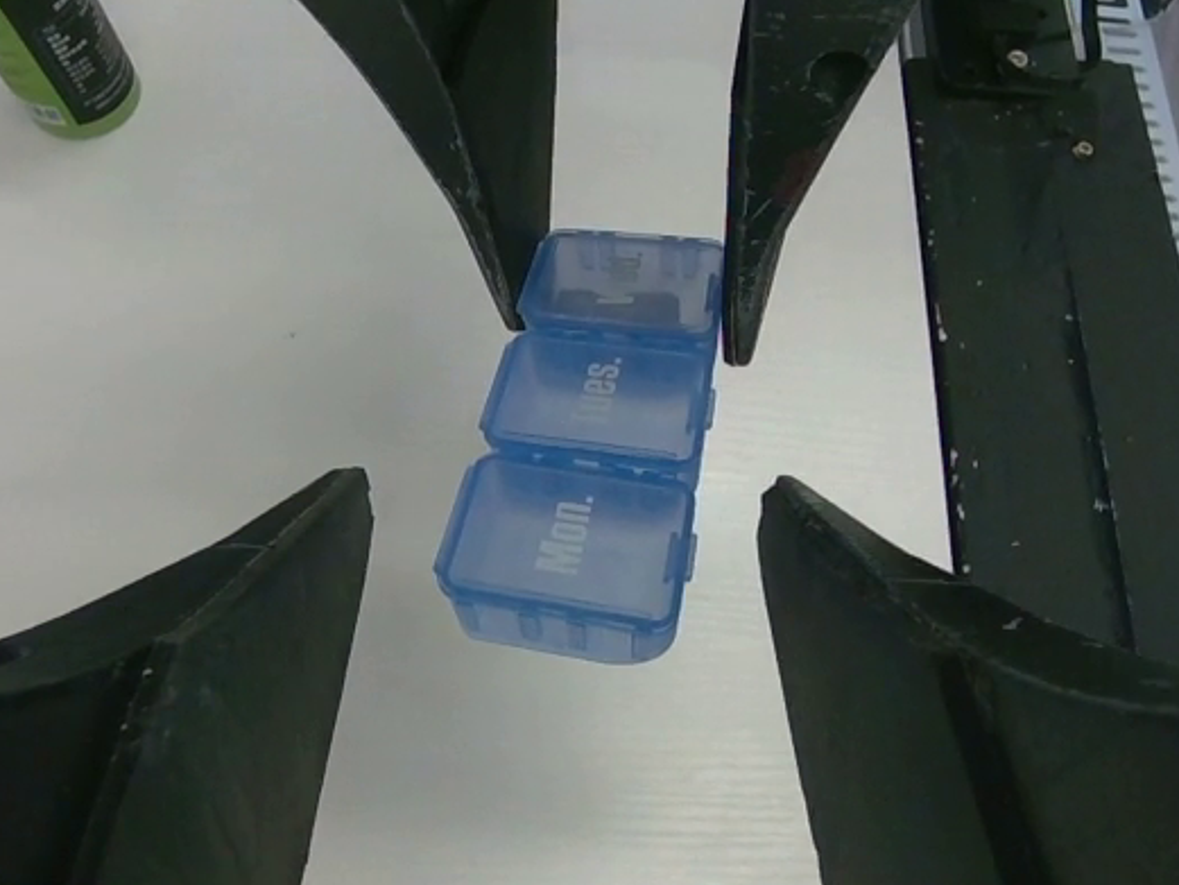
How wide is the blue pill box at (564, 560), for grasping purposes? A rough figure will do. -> 4 centimeters
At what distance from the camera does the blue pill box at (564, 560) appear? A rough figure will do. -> 14 centimeters
